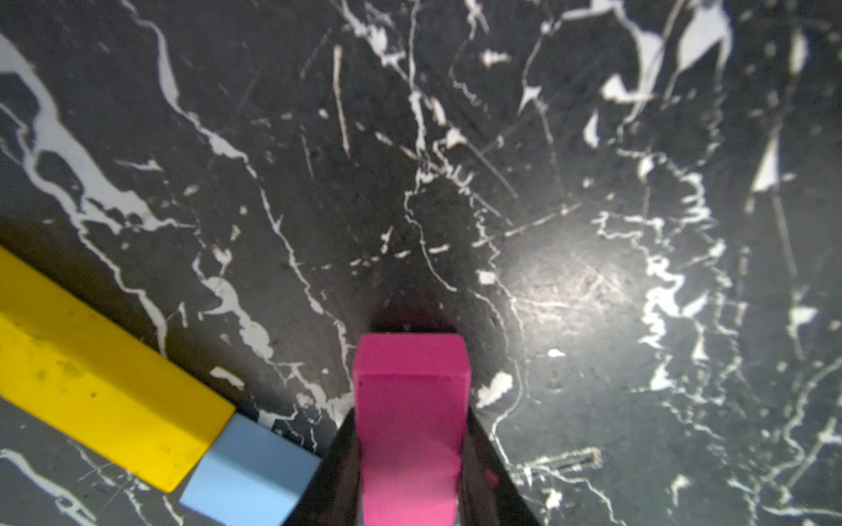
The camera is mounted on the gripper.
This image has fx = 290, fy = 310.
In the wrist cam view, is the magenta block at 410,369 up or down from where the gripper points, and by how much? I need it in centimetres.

up: 3

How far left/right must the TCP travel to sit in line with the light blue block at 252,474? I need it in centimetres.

left: 5

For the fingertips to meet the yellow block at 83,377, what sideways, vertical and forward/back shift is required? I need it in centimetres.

left: 9, then up: 2, then back: 0

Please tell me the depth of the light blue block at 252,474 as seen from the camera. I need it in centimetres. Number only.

9

